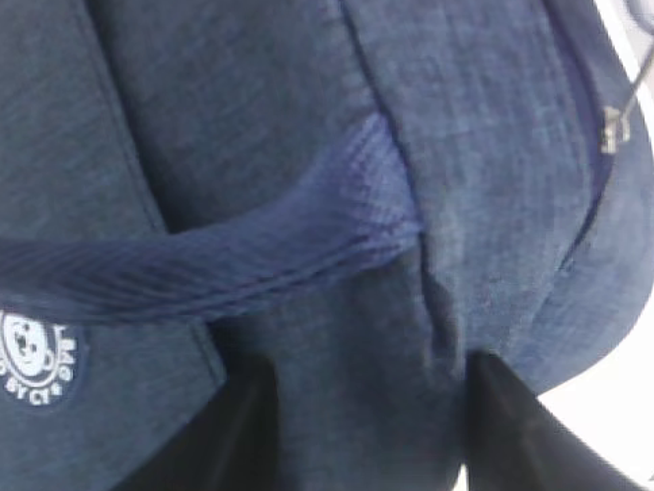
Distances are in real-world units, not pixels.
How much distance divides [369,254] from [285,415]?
3.6 cm

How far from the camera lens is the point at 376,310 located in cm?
10.7

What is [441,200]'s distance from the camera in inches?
4.12

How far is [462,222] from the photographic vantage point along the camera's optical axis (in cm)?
10.7

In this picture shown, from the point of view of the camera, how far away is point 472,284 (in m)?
0.111

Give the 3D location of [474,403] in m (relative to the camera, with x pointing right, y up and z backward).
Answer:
(0.024, -0.025, -0.106)

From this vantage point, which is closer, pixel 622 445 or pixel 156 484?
pixel 156 484

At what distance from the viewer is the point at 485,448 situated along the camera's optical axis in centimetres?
10.1

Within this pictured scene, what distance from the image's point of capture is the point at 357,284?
107mm

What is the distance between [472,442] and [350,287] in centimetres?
3.3

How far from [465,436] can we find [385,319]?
2.6 centimetres

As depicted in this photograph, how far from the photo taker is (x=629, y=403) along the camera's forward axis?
0.477 meters

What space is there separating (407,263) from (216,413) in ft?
0.117

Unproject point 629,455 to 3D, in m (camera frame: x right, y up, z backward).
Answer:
(0.209, -0.145, -0.457)

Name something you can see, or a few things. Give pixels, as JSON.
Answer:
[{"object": "lunch bag", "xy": [266, 89]}, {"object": "handle strap", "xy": [197, 263]}]

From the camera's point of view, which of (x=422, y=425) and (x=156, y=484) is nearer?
(x=156, y=484)

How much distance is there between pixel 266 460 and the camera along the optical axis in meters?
0.107

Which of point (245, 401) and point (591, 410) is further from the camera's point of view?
point (591, 410)
